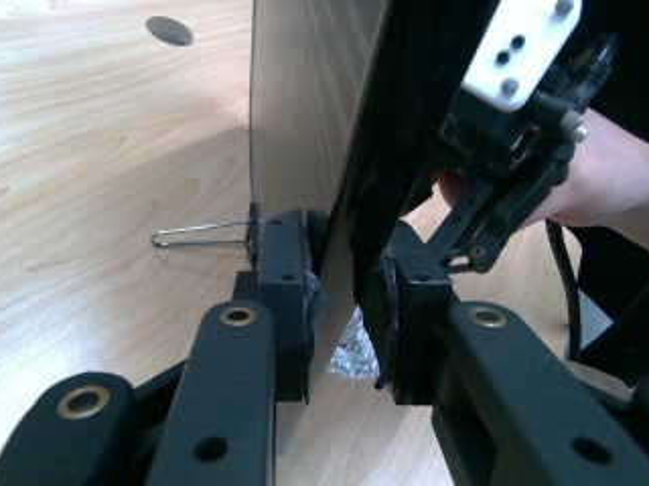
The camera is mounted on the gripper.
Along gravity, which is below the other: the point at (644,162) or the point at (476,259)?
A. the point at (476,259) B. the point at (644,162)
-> A
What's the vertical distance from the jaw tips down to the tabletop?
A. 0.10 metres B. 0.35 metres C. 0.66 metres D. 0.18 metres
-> D
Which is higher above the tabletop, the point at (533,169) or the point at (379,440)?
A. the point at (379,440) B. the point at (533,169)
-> B
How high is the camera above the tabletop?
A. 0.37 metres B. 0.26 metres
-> B
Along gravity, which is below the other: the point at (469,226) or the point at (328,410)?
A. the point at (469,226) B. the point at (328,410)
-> B
